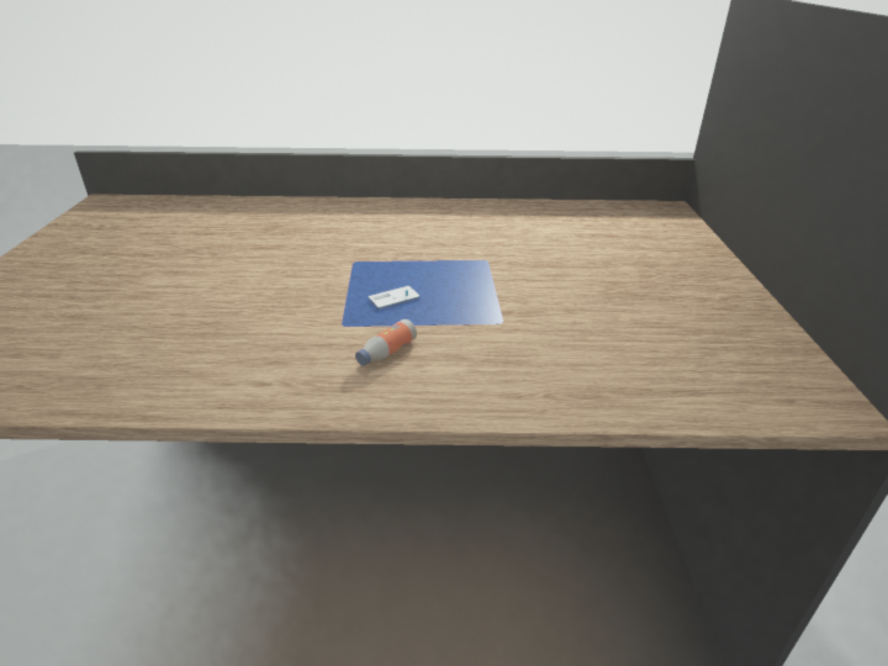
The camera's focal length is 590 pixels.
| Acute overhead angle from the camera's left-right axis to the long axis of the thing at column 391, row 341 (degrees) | 50 |
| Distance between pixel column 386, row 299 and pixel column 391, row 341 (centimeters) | 21.8 |
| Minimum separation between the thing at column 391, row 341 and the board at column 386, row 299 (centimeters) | 11.4 |
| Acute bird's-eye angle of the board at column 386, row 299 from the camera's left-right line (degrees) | 30 |
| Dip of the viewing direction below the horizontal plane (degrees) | 33 |
